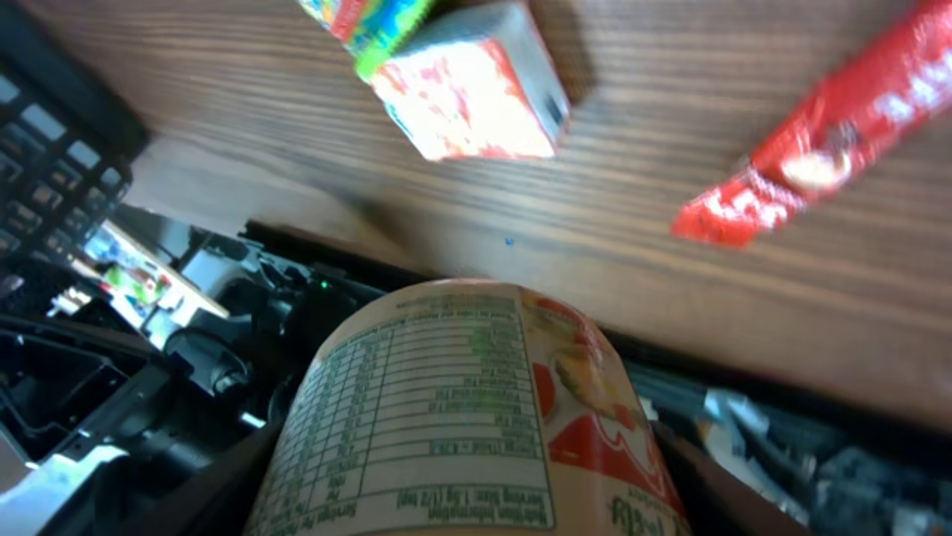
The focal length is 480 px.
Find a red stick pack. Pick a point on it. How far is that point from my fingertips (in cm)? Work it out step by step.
Where the fingertips would meet: pixel (470, 443), depth ~ 9.5 cm
Red stick pack: pixel (887, 91), depth ~ 12.6 cm
Forward = object depth - fingertip depth = 12.6 - 9.5 = 3.1 cm
Right of the fingertips ~ 10.9 cm
Down from the fingertips ~ -8.1 cm
Total distance = sqrt(forward**2 + right**2 + down**2) = sqrt(3.1**2 + 10.9**2 + (-8.1)**2) = 13.9 cm
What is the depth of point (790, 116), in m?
0.158
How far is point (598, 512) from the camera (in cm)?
6.5
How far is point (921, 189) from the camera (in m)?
0.158
